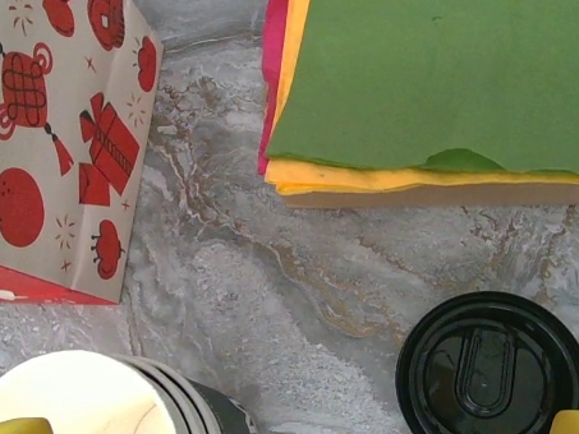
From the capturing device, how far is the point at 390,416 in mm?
277

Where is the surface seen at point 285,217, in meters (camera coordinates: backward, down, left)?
(-0.334, 0.001, 0.002)

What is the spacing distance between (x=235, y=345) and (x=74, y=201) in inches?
5.13

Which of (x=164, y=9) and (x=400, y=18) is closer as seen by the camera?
(x=400, y=18)

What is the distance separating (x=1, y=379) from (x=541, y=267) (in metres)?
0.277

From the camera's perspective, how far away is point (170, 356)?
0.318m

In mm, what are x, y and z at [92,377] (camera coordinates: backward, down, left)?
(-196, 64, 78)

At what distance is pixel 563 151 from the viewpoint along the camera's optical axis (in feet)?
0.763

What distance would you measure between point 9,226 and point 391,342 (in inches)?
8.42

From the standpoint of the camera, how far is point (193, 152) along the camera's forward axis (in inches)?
14.48

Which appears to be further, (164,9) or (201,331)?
(164,9)

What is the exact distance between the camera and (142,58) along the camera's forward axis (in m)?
0.373

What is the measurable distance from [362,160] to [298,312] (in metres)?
0.107

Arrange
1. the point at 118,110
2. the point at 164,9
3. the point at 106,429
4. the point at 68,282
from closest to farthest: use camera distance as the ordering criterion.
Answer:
the point at 106,429 → the point at 68,282 → the point at 118,110 → the point at 164,9

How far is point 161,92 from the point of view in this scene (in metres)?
0.394

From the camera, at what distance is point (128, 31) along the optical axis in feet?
1.157

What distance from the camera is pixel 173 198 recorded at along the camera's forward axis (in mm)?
358

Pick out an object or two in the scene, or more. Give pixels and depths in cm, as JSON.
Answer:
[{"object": "marble table", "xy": [309, 290], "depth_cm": 31.3}, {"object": "lidded cup", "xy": [495, 384], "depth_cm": 24.8}]
